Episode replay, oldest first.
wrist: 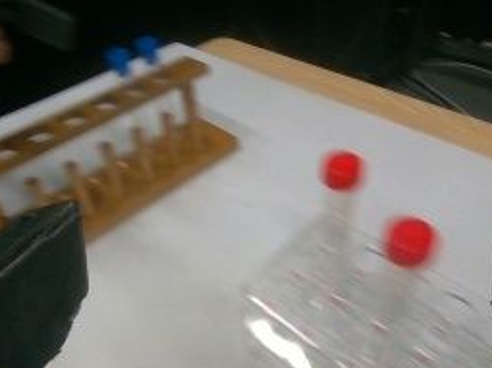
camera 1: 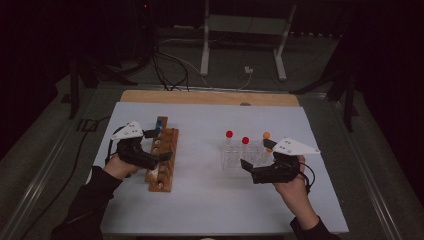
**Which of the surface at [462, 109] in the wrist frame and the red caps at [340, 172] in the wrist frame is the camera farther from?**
The surface at [462, 109] in the wrist frame.

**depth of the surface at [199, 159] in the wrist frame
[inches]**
16.0 inches.

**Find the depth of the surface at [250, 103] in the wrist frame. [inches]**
20.2 inches.

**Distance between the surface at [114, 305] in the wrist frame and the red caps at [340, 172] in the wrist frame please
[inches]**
7.7 inches.

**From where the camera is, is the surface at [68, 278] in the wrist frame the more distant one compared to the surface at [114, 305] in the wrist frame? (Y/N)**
N.

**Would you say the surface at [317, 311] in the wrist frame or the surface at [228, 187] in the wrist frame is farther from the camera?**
The surface at [228, 187] in the wrist frame.

